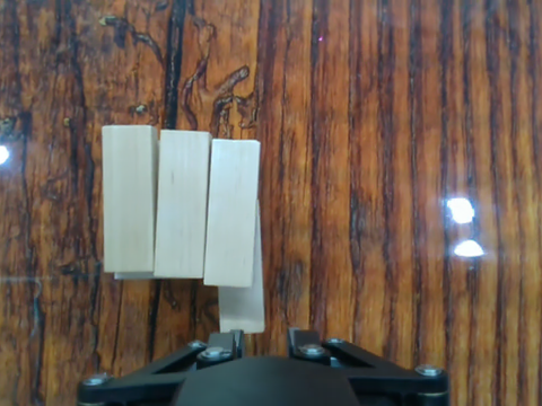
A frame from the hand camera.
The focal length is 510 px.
What distance is the Jenga at x=181, y=203 from the camera at? 258 mm
how far the point at x=69, y=214 from the Jenga at x=181, y=203 128 mm
Measure the point at x=92, y=284 to the point at x=223, y=284, straight line. 132 mm
The point at x=235, y=168 to the point at x=167, y=87, how far? 120 mm
What depth does the camera see the point at x=235, y=168 at? 259 mm
what is distance of the point at x=223, y=284 to the camera 259 mm
I want to know how far the point at x=69, y=214 is from the camera. 348 mm
What is the true 3D distance from the point at x=93, y=347 to the point at x=372, y=261? 197 mm
